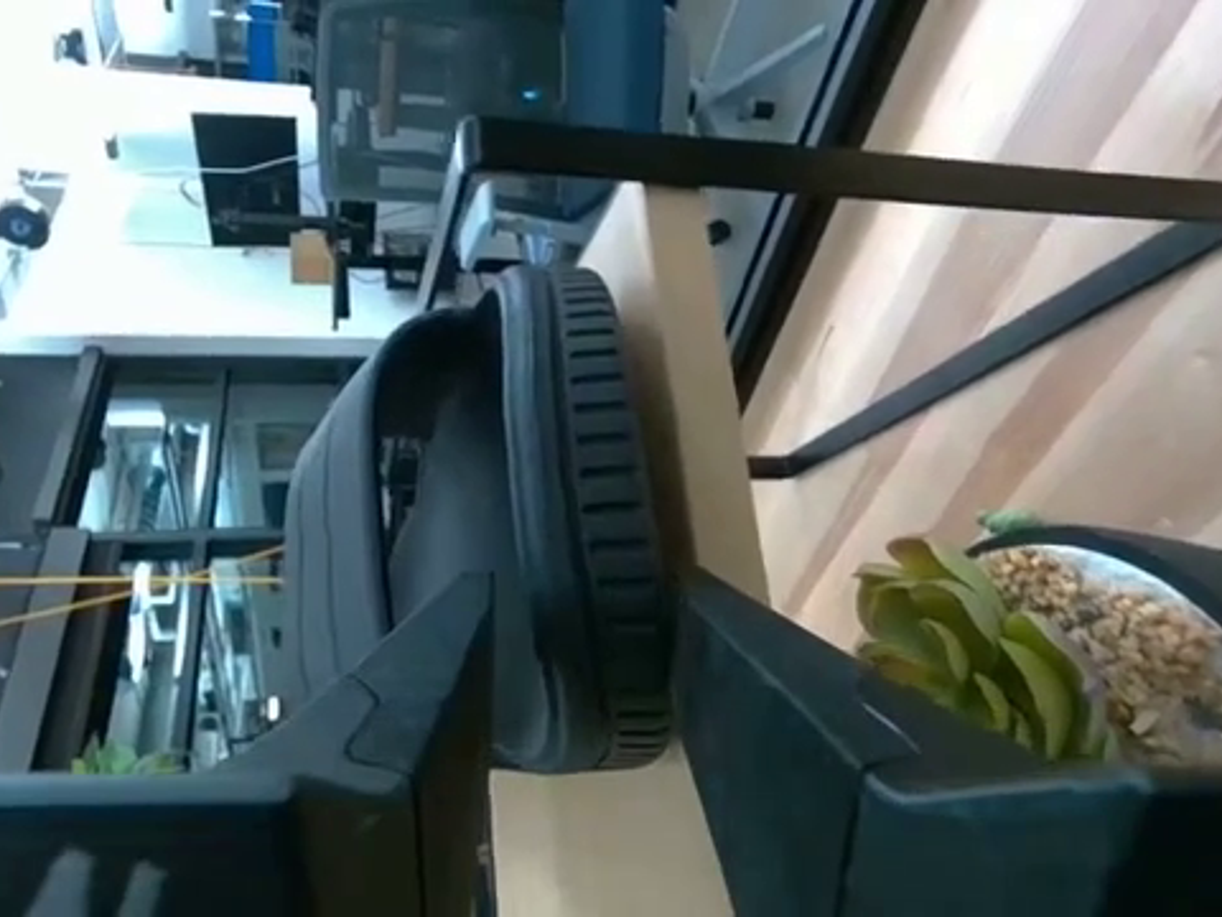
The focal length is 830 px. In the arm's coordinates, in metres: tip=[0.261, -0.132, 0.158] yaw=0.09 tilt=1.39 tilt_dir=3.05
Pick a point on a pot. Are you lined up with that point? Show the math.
Pot: pixel (1134, 635)
Where the gripper would land if it went straight down: (591, 599)
Gap right in the image ≈ -0.019 m (measured in the arm's xy plane; from this camera angle, the point appears right of the landing spot)
Gap up in the image ≈ -0.021 m
Image right, in the arm's axes = (cos(yaw), sin(yaw)) = (cos(0.09), sin(0.09)) = (0.996, 0.090)
Image up, in the arm's axes = (-sin(yaw), cos(yaw)) = (-0.090, 0.996)
Move = gap right × image right + gap up × image up = -0.019 × (0.996, 0.090) + (-0.021) × (-0.090, 0.996) = (-0.017, -0.023) m
New position = tip + move = (0.261, -0.132) + (-0.017, -0.023) = (0.244, -0.155) m
Length of the move = √((-0.017)² + (-0.023)²) = 0.029 m
Lined up (within 0.02 m)? 0.029 ≥ 0.02, so no
